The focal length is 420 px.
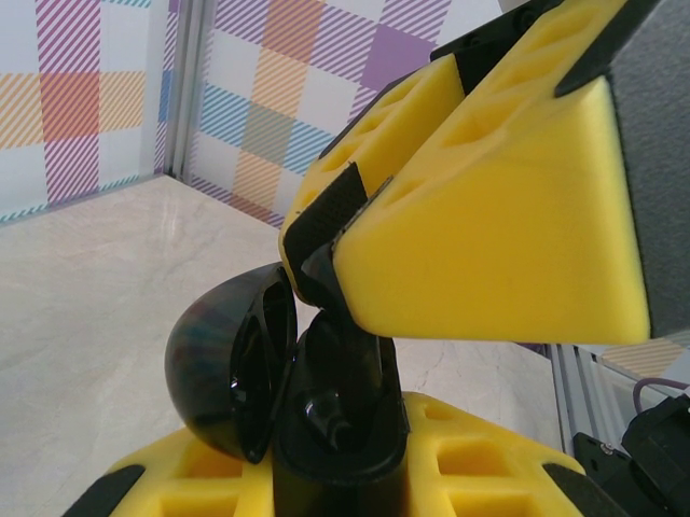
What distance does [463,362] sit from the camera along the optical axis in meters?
0.562

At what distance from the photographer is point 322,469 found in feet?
0.204

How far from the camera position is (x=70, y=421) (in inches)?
13.34

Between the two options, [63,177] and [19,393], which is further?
[63,177]

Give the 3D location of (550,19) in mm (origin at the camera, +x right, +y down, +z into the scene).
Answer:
(34, -39, 67)

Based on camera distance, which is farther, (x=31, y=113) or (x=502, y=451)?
(x=31, y=113)

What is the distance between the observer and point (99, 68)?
0.582 m

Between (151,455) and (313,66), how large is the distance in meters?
0.688

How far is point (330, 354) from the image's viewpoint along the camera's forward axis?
0.077 m

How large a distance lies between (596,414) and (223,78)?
0.767 metres

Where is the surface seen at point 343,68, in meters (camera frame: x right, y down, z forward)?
(0.007, -0.297, 0.653)

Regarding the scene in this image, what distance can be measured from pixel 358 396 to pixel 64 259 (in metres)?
0.534

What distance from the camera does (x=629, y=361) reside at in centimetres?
67.0

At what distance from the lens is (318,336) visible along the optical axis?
0.264 ft

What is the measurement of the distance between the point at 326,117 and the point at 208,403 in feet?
2.221

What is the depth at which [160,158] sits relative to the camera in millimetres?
781

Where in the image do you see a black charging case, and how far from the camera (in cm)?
(221, 367), 6.5 cm

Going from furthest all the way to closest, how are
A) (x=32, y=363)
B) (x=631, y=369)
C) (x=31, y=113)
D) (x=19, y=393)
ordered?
(x=631, y=369) → (x=31, y=113) → (x=32, y=363) → (x=19, y=393)
